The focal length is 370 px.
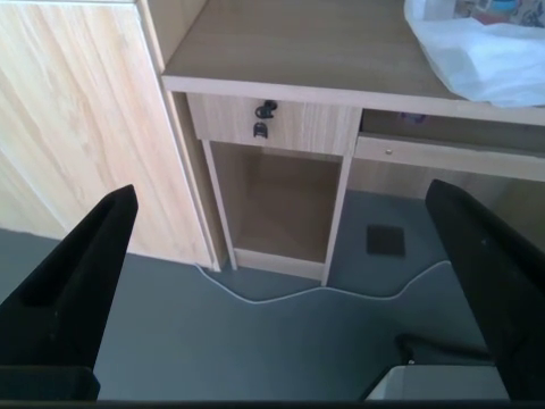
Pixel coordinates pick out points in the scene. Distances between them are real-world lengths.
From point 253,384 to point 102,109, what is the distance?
0.67 meters

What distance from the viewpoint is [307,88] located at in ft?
1.69

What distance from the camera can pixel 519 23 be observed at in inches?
21.14

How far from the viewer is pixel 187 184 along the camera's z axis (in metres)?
0.72

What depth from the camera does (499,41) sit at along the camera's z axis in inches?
17.60

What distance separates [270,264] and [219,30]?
0.59 meters

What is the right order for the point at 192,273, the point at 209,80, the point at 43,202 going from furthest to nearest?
1. the point at 192,273
2. the point at 43,202
3. the point at 209,80

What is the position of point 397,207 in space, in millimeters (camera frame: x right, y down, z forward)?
(382, 10, 1176)

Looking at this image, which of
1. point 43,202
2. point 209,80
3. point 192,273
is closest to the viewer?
point 209,80

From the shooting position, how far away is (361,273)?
3.402ft

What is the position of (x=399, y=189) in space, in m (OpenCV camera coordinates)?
(0.384, -0.046, 1.173)

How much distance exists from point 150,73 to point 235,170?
1.154 feet

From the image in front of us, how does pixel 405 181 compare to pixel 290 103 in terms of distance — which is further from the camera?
pixel 405 181

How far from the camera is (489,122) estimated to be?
592 mm

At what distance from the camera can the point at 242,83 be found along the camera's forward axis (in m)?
0.52

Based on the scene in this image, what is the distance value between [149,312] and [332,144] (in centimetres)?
66.2

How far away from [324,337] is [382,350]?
139mm

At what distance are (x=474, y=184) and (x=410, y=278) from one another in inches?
13.06

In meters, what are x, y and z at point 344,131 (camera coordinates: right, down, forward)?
(0.108, -0.111, 0.580)

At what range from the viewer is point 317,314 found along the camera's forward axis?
96.3cm

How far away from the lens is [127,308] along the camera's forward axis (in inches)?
37.46

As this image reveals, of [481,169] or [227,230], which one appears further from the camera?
[227,230]

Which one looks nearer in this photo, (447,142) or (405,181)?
(447,142)
